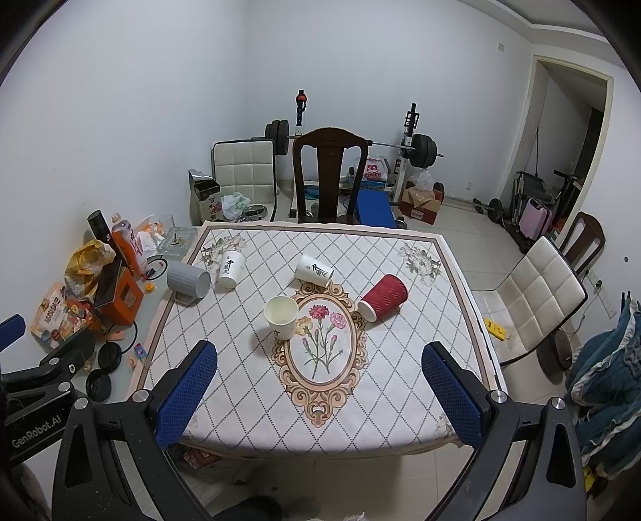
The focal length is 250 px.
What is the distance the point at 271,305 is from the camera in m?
0.528

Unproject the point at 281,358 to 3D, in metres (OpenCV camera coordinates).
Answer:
(-0.084, 0.194, 0.527)

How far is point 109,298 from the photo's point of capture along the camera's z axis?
0.443 metres

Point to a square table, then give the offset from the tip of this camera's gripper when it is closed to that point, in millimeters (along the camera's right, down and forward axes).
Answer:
(240,400), offset (-165, 232, 318)

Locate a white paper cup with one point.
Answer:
[313, 270]

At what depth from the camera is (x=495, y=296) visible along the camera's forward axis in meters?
1.065

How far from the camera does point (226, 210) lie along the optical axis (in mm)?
1331

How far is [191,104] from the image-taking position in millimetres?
949

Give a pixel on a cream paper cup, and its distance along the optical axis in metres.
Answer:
(281,317), 0.530 metres

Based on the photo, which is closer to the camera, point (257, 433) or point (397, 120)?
point (257, 433)

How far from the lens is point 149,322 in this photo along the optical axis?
56.0 centimetres

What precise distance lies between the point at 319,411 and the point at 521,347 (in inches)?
41.55

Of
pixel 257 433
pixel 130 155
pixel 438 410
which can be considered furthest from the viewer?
pixel 130 155

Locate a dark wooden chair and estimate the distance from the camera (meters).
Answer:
[329,176], 1.358 meters

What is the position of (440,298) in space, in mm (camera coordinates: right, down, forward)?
(361, 79, 670)

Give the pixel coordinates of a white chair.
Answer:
(533,296)

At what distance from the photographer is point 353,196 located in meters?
1.477

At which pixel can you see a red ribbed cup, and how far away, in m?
[382,296], 0.580 m

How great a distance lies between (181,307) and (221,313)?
0.125 metres

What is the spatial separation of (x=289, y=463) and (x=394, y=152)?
8.918 ft

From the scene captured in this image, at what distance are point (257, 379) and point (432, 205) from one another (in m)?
2.277

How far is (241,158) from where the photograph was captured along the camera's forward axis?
54.88 inches

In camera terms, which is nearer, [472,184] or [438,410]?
[438,410]
